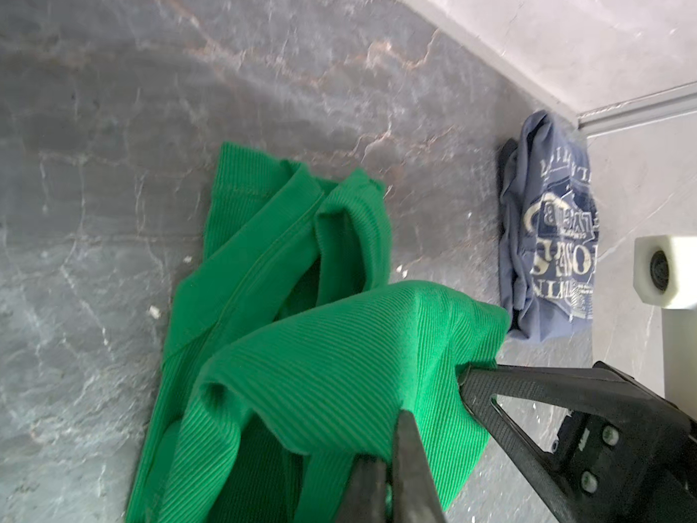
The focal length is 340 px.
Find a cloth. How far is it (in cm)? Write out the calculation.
Location: (550, 218)
Opposite edges: (547, 338), (550, 115)
Size in pixels = √((550 − 547)² + (338 − 115)²) = 223 px
Real size ≈ 22.7 cm
Depth = focal length × real size ÷ size in pixels = 340 × 22.7 ÷ 223 = 34.6 cm
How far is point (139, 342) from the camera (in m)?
0.157
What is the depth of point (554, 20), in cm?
37.8
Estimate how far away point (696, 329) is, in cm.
14.6
